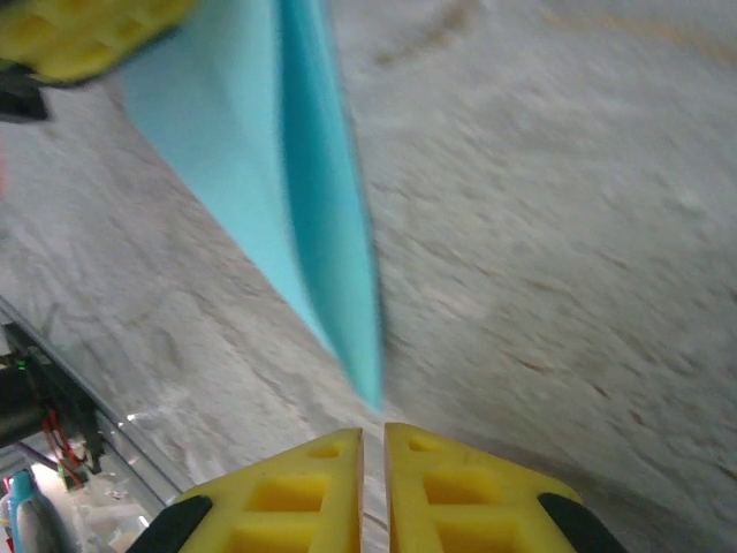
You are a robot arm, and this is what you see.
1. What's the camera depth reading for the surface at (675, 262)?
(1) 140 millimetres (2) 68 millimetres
2
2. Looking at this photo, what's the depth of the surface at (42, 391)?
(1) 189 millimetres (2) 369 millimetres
2
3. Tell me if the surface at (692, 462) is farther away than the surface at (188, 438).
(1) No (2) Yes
1
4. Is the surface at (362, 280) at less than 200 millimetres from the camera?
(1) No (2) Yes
2
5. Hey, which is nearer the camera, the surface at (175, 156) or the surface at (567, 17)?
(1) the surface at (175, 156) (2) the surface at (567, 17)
2
